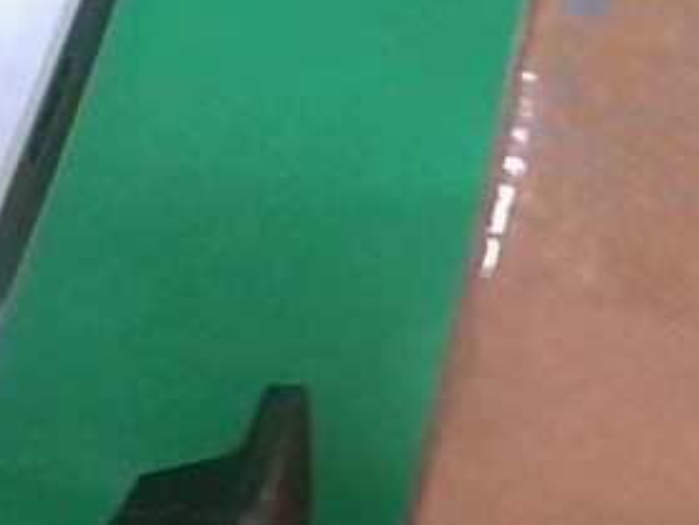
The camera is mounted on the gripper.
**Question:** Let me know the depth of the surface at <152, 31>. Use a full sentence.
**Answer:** The z-distance from the camera to the surface at <152, 31> is 41.9 centimeters.

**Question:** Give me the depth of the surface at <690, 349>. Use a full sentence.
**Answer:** In this image, the depth of the surface at <690, 349> is roughly 12.4 centimeters.

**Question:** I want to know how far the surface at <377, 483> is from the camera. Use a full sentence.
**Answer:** The z-distance from the camera to the surface at <377, 483> is 37.0 centimeters.

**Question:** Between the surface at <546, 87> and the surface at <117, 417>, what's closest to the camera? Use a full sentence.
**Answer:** Of the surface at <546, 87> and the surface at <117, 417>, the one in front from the camera's view is the surface at <546, 87>.

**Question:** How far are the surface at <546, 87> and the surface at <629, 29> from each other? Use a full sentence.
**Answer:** Measured in 3D, the distance from the surface at <546, 87> to the surface at <629, 29> is 1.2 centimeters.

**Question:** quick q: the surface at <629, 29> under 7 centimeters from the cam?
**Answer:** no

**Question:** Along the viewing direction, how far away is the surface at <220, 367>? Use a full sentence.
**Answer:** The scene depth at the surface at <220, 367> is 38.8 centimeters.

